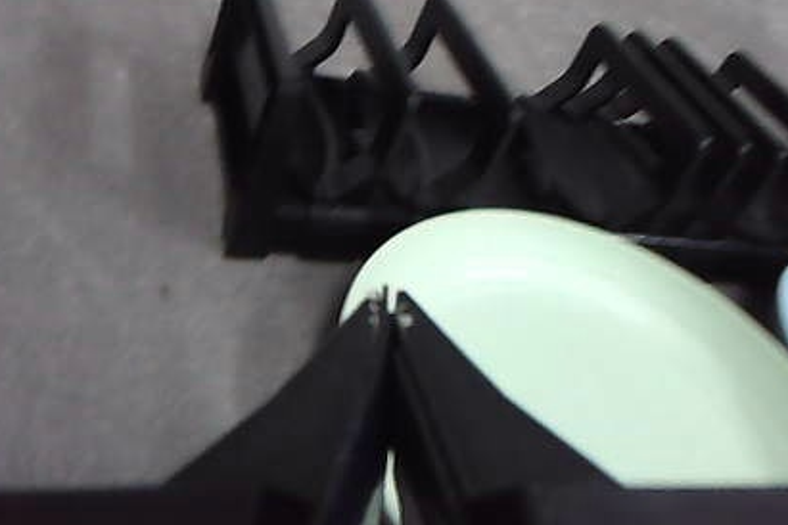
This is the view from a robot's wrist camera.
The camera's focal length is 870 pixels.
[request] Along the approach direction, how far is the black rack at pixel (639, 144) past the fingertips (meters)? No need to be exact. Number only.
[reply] 0.29
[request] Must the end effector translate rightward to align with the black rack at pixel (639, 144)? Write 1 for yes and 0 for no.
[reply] 1
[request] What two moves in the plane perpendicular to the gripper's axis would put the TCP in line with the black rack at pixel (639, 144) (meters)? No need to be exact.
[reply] right: 0.12, down: 0.08
